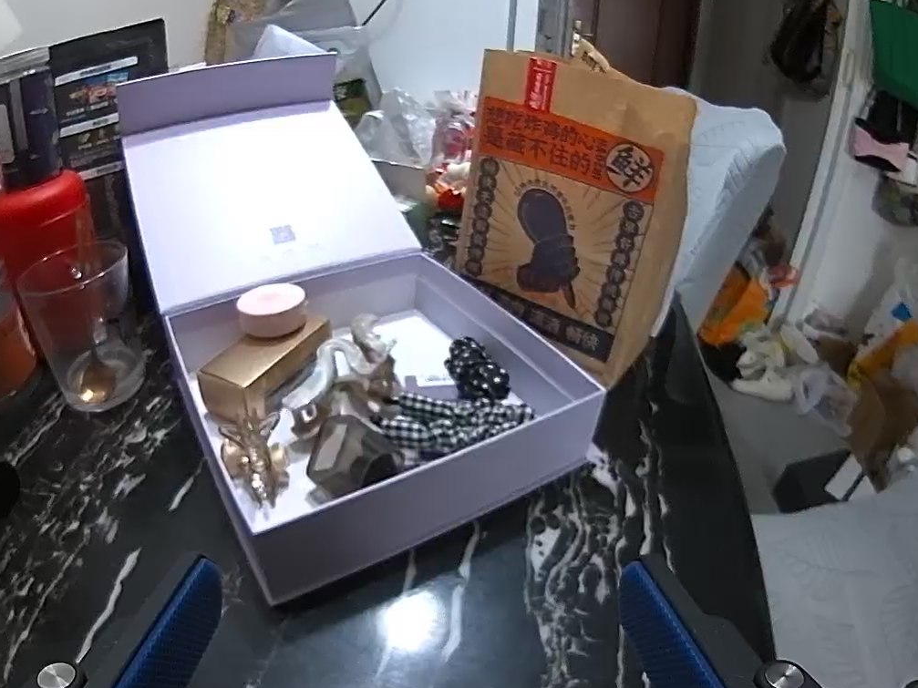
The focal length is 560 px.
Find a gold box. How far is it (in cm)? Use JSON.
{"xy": [247, 381], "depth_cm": 34.7}
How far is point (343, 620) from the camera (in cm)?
26.7
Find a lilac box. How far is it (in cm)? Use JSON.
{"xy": [252, 183], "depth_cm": 44.7}
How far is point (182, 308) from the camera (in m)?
0.384
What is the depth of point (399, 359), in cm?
43.8
